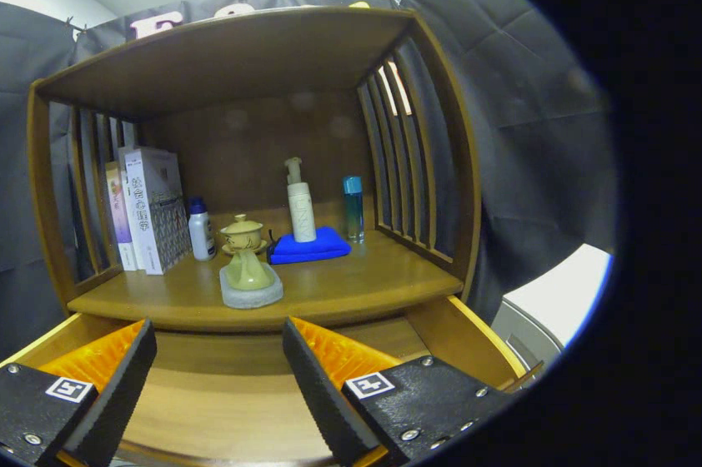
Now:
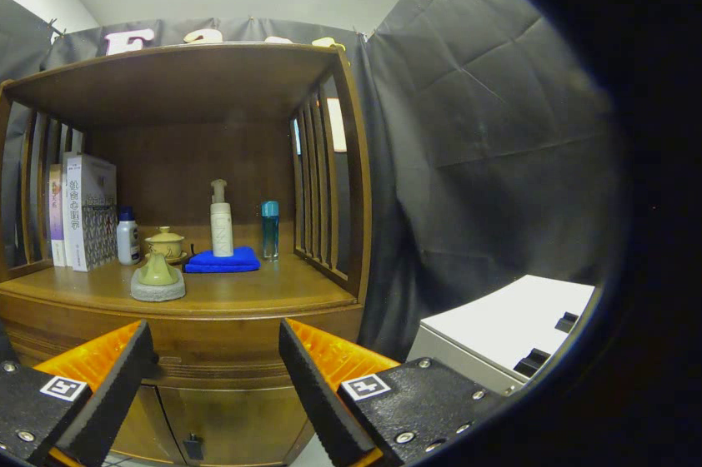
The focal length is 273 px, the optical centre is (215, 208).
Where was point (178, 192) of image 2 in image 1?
[248, 176]
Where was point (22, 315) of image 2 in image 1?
hidden
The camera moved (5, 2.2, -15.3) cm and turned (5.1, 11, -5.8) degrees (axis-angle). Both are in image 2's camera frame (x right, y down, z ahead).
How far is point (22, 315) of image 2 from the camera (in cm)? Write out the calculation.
Same point in image 1: hidden, so can't triangulate
Estimated depth ~ 30.6 cm
